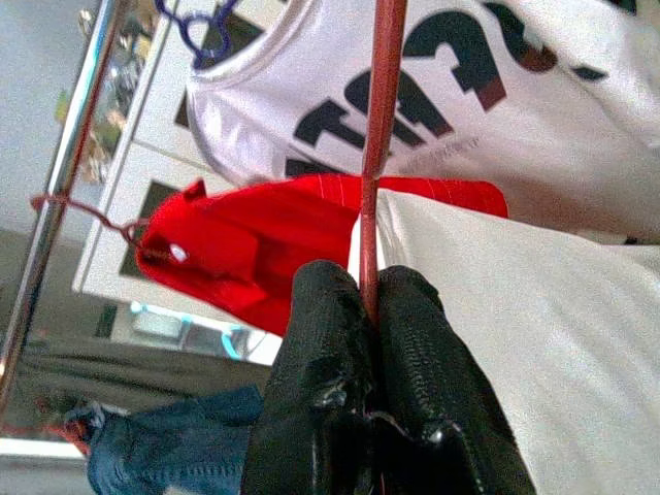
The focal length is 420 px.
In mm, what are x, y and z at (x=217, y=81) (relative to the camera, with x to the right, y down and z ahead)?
(-105, -150, 389)

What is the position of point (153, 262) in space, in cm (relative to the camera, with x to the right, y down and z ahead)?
(-19.4, 2.4, 45.6)

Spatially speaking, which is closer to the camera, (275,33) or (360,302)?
(360,302)

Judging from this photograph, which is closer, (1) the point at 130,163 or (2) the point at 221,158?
(2) the point at 221,158

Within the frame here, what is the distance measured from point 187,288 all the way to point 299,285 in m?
0.420

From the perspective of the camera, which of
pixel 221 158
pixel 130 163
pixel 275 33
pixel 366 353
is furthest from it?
pixel 130 163

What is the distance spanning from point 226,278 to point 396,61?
414mm

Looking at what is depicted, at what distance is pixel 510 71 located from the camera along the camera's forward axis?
33.3cm

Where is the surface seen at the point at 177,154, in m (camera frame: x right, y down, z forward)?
(-0.296, -0.170, 0.813)

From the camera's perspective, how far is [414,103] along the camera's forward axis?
379mm

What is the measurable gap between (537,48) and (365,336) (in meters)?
0.329

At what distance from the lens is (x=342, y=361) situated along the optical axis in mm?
60

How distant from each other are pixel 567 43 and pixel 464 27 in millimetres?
74

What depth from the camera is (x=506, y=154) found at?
1.365 feet

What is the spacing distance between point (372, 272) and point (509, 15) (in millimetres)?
293

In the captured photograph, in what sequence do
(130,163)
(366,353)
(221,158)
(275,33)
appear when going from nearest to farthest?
(366,353), (275,33), (221,158), (130,163)

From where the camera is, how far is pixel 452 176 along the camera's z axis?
464 mm

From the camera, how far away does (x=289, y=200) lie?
14.05 inches

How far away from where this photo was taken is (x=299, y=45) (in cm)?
34.4

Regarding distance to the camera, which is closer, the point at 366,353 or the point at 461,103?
the point at 366,353

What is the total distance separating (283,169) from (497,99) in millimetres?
234

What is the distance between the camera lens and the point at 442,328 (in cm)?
6.9

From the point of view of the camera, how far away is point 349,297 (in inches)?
2.98
